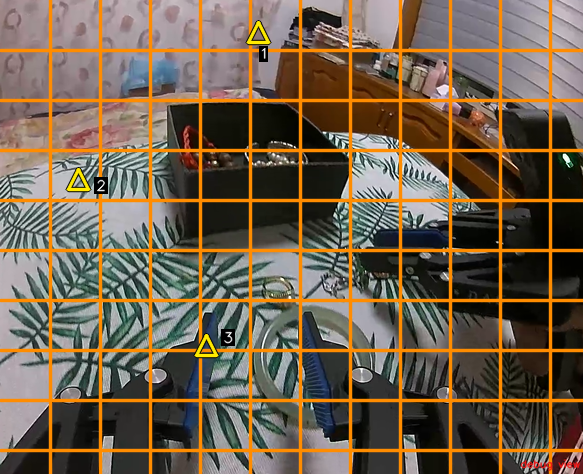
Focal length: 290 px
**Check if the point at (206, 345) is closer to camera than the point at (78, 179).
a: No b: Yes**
b

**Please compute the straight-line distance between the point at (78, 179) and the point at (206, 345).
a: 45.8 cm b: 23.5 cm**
b

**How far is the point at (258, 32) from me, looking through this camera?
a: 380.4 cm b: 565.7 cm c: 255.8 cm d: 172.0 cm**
d

